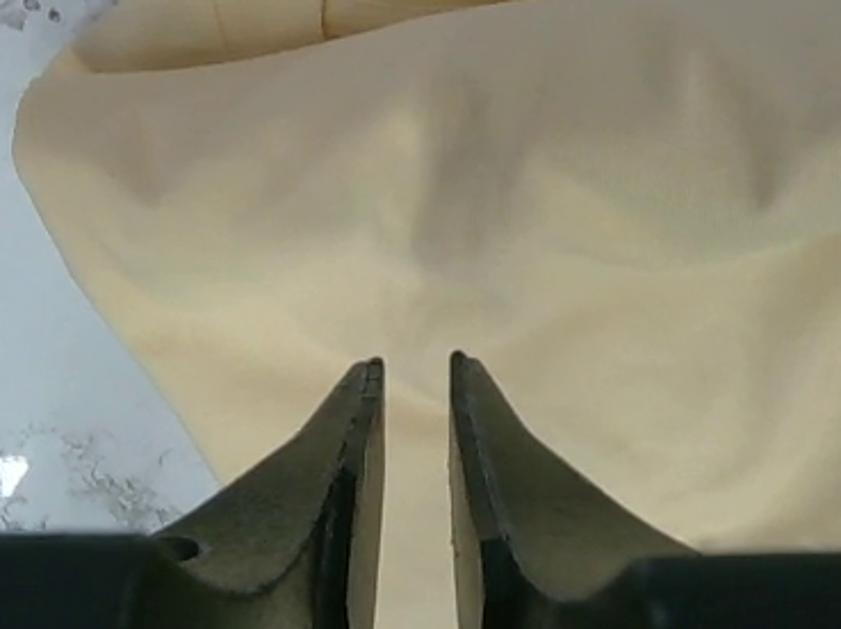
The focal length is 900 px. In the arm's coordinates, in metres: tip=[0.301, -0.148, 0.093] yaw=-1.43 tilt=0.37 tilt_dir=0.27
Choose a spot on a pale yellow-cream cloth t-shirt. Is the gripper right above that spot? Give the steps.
Pale yellow-cream cloth t-shirt: pixel (753, 165)
Where the gripper would land: (422, 295)
Error right in the image ≈ 0.053 m
Error up in the image ≈ 0.035 m
Image right, in the arm's axes = (cos(yaw), sin(yaw)) = (cos(-1.43), sin(-1.43)) = (0.140, -0.990)
Image up, in the arm's axes = (-sin(yaw), cos(yaw)) = (0.990, 0.140)
Move = error right * image right + error up * image up = 0.053 * (0.140, -0.990) + 0.035 * (0.990, 0.140) = (0.042, -0.048) m
New position = tip + move = (0.301, -0.148) + (0.042, -0.048) = (0.343, -0.196) m
Distance to move = sqrt(0.042^2 + (-0.048)^2) = 0.064 m
Lined up (within 0.02 m)? 0.064 >= 0.02, so no
